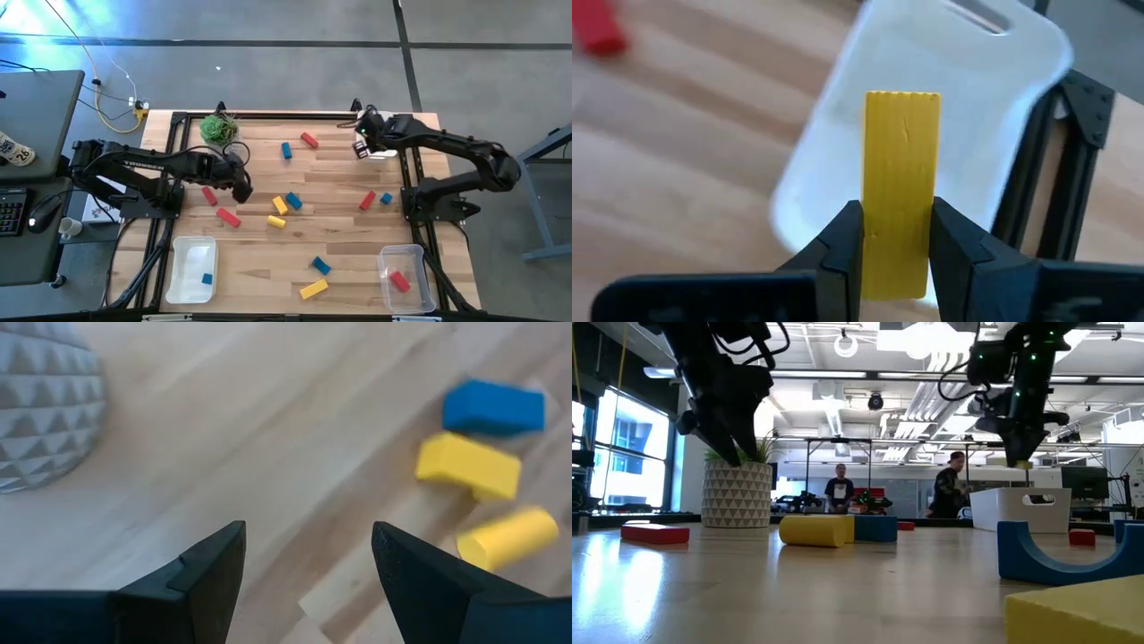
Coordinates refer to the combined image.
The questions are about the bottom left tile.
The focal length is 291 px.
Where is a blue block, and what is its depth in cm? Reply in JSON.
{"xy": [494, 407], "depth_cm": 20.5}
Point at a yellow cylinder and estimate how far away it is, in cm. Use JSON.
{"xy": [508, 536], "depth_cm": 20.1}
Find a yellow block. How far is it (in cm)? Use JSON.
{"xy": [469, 468], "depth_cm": 19.9}
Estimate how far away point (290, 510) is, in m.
0.207
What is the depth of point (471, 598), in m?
0.060
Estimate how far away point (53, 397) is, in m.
0.143
